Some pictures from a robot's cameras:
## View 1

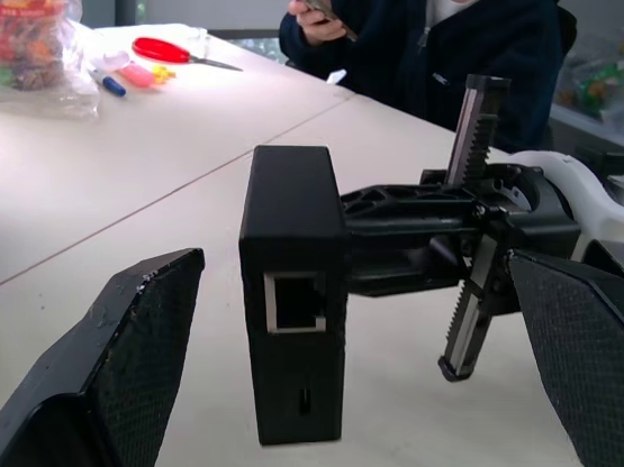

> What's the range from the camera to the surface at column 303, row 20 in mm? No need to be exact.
It's 721 mm away.
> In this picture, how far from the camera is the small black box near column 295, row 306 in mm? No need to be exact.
I'd say 98 mm.
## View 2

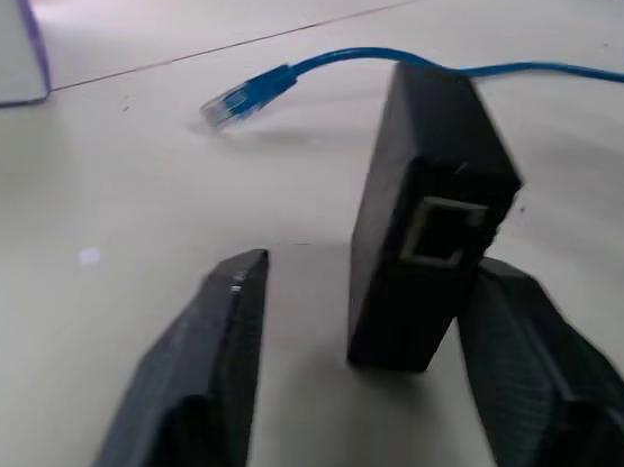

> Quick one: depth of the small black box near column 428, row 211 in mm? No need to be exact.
About 76 mm from the camera.
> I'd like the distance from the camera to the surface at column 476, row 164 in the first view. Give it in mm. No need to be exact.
It's roughly 152 mm from the lens.
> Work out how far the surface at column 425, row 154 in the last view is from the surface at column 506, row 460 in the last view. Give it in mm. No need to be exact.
51 mm
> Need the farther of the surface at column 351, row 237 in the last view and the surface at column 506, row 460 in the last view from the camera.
That's the surface at column 351, row 237 in the last view.
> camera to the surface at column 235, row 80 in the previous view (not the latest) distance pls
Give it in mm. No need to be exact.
Estimated at 617 mm.
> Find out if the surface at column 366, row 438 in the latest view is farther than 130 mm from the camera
Nope
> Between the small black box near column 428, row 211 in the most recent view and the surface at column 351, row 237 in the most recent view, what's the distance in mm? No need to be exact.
Roughly 57 mm.
